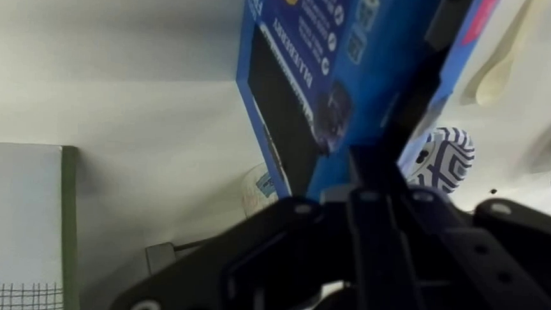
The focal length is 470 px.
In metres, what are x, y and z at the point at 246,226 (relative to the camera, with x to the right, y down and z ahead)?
(-0.007, 0.017, 0.114)

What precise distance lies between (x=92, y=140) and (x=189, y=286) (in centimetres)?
25.1

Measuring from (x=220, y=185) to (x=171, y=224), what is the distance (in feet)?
0.193

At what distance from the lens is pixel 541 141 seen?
554mm

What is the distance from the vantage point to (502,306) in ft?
0.264

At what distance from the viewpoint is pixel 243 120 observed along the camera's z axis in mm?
353

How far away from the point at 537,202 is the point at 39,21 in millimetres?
694

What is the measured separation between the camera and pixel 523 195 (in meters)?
0.654

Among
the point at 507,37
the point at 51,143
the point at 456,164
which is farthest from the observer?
the point at 456,164

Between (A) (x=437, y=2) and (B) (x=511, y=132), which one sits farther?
(B) (x=511, y=132)

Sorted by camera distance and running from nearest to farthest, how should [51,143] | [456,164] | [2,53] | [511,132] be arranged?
[2,53] → [51,143] → [456,164] → [511,132]

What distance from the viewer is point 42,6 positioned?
0.240 m

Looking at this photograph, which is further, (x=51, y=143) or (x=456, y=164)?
(x=456, y=164)

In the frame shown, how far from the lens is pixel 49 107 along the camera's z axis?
287 millimetres

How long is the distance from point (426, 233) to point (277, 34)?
0.142m

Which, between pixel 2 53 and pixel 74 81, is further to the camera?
pixel 74 81

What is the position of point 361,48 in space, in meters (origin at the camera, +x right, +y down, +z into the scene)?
(0.028, -0.035, 0.149)

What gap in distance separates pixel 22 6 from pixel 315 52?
159mm

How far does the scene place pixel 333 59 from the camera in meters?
0.169

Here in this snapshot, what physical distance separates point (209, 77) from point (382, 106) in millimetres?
179

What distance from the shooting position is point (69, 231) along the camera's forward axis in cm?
28.1

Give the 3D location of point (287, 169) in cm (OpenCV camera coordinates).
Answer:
(0.6, 0.7, 22.8)

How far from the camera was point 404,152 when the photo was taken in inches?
6.26
